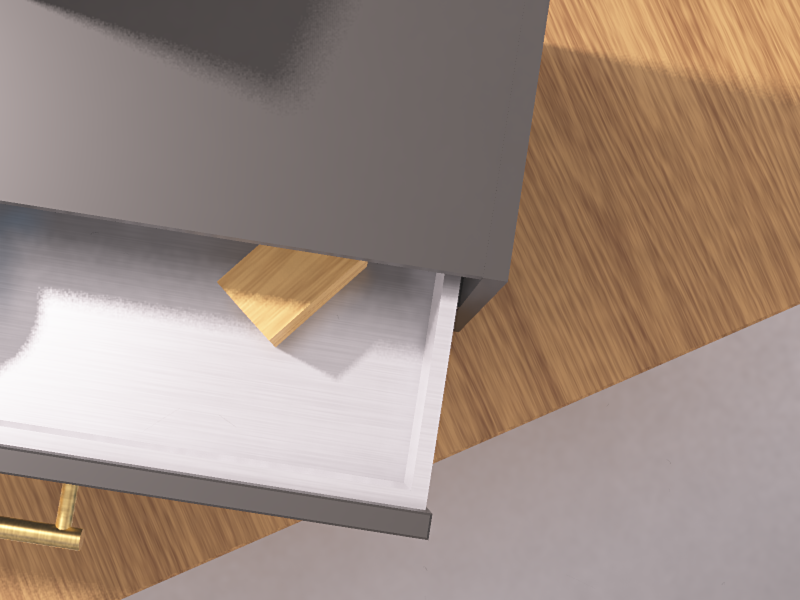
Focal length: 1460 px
Prompt: Straight-line distance, the block at pixel x=286, y=286 to the spot at x=396, y=426?
A: 2.3 centimetres
B: 4.9 centimetres
C: 10.8 centimetres
D: 1.0 centimetres
Response: C

Prompt: Straight-line distance, the spot at x=319, y=573 to the spot at x=22, y=122?
A: 474.8 centimetres
B: 216.8 centimetres
C: 99.0 centimetres
D: 45.2 centimetres
Response: C

Prompt: Straight-line distance, the spot at x=510, y=121 to the spot at x=437, y=37?
A: 3.4 centimetres
B: 5.1 centimetres
C: 2.3 centimetres
Response: B

Prompt: Straight-line distance, the spot at x=492, y=38 to the spot at x=799, y=209?
A: 77.4 centimetres
B: 39.7 centimetres
Response: B

Prompt: Relative to the camera, is the spot at x=396, y=426 nearer than the spot at x=510, y=121?
A: No
B: Yes
Response: A

Prompt: Which is nearer in depth, the spot at x=492, y=38 or the spot at x=799, y=209?
A: the spot at x=799, y=209
B: the spot at x=492, y=38
Response: B

